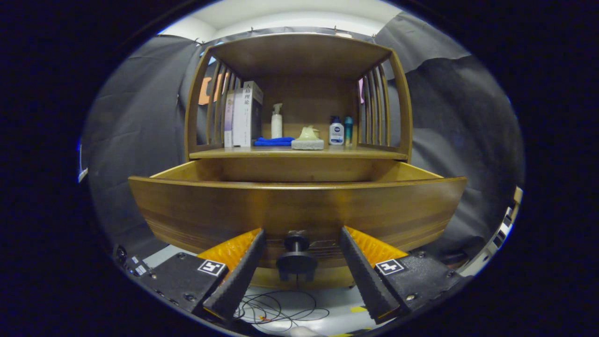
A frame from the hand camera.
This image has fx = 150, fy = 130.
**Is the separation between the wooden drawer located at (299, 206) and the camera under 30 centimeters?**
Yes

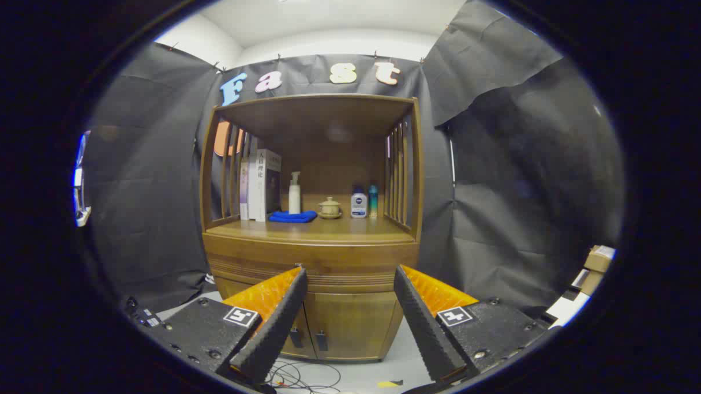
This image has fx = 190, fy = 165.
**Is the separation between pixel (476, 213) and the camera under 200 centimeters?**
Yes

